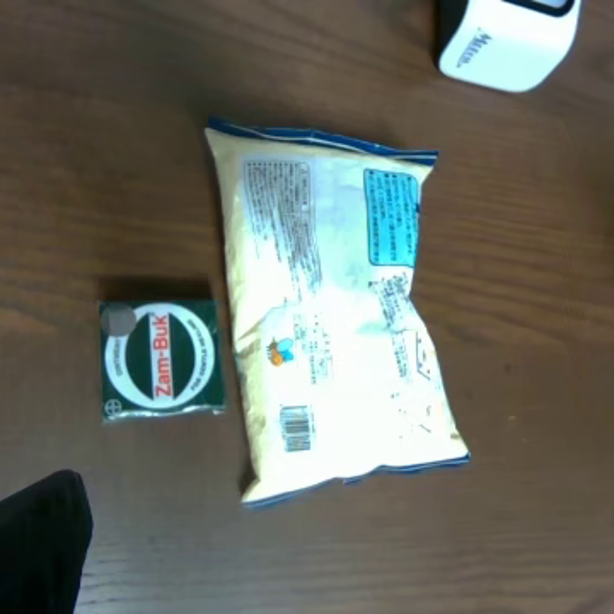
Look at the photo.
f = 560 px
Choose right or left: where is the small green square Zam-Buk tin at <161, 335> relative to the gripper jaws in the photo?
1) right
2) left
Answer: 2)
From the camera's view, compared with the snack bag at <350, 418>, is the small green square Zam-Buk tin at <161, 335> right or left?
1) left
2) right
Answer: 1)
